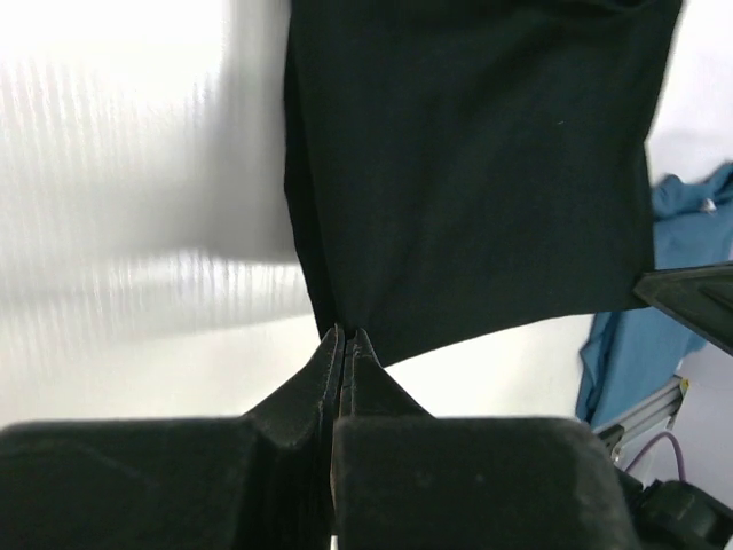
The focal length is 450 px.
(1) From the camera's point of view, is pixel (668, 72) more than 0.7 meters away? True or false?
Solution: false
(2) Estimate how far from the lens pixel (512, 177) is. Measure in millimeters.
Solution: 251 millimeters
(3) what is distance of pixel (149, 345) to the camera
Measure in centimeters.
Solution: 18.3 centimeters
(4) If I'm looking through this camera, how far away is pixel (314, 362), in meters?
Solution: 0.109 meters
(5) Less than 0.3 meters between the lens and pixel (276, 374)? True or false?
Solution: true
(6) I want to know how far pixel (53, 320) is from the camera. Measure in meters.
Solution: 0.160 meters
